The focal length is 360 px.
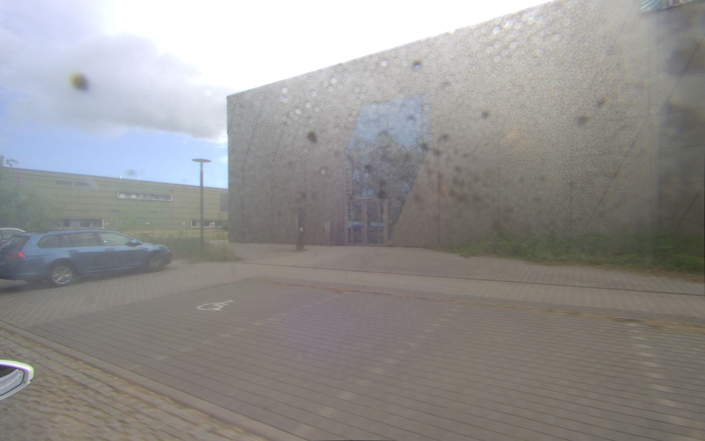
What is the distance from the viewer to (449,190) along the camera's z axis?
17.1 m

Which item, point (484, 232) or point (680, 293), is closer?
point (680, 293)

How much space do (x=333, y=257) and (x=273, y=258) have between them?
8.23 ft

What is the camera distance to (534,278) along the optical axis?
30.1 feet

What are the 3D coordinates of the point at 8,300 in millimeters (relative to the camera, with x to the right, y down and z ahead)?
(-7692, 1564, 8062)

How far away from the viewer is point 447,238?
55.9 feet

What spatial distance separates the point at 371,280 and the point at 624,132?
1161cm

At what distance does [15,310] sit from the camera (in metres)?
7.10

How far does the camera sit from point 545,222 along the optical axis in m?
15.0

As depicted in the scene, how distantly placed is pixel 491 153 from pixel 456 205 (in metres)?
2.66

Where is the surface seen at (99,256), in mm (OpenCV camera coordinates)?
(-7380, 815, 10491)

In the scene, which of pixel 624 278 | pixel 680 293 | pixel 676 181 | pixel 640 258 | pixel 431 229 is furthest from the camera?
pixel 431 229

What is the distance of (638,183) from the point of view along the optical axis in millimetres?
13342

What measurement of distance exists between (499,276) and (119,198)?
253 feet

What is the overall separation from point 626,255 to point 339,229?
13143 millimetres

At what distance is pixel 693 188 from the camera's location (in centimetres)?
1256

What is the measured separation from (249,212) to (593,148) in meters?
19.5

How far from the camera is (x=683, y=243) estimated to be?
1026 cm

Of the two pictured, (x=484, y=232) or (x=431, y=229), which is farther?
(x=431, y=229)

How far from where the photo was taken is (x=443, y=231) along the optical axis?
1727cm

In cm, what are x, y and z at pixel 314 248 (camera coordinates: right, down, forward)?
(-199, 110, 1880)

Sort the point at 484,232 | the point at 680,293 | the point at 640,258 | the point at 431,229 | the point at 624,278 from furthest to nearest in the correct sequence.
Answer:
the point at 431,229 > the point at 484,232 > the point at 640,258 > the point at 624,278 > the point at 680,293
